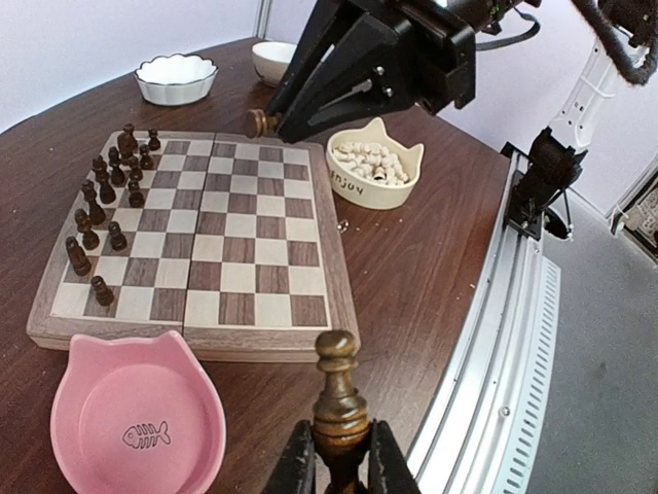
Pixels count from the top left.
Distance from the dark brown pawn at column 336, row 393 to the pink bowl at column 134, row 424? 20.8 centimetres or so.
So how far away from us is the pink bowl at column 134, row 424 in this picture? Looks like 20.2 centimetres.
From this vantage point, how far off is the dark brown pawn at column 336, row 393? Roughly 8.5 centimetres from the viewpoint.
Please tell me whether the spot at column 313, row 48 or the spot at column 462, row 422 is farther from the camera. The spot at column 462, row 422 lies farther out.
